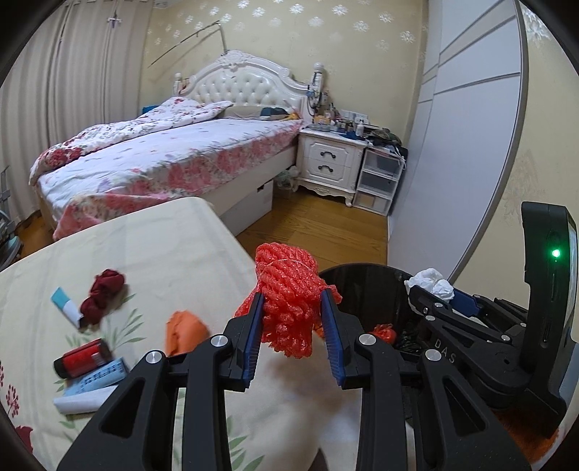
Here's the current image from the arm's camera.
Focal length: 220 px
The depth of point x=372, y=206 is 5.8 ft.
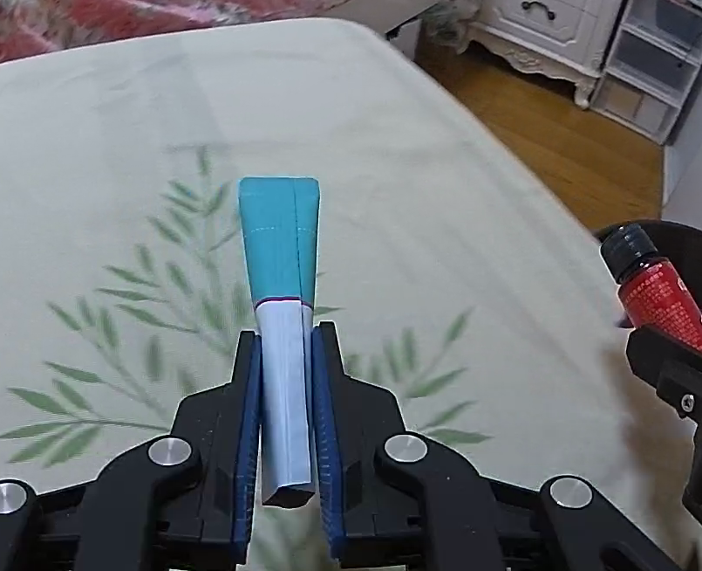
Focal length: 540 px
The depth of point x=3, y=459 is 0.5 ft.
